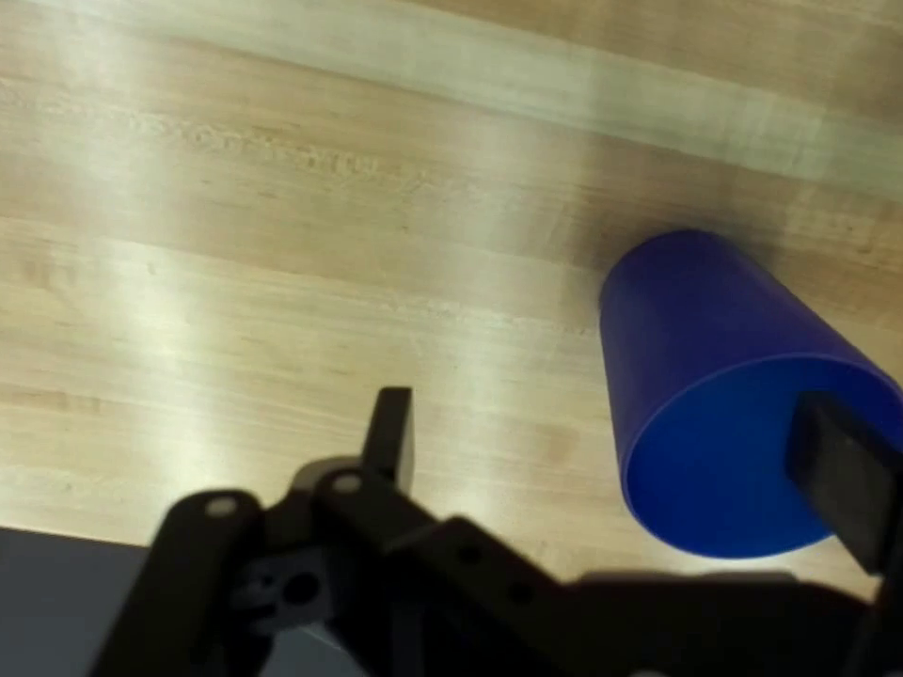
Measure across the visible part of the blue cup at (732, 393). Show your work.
Physical size ≈ 8.1 cm
Opposite edges: (631, 512), (807, 307)
Apparent size = sqrt((807 - 631)^2 + (512 - 307)^2) = 270 px
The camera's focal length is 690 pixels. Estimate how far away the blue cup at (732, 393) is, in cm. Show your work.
Distance = focal length * physical size / apparent size = 690 * 8.1 / 270 = 20.7 cm
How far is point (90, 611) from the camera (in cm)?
113.6
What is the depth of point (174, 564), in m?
0.09
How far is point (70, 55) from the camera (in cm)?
22.5
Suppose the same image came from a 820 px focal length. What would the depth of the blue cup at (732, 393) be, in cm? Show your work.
Distance = focal length * physical size / apparent size = 820 * 8.1 / 270 = 24.6 cm
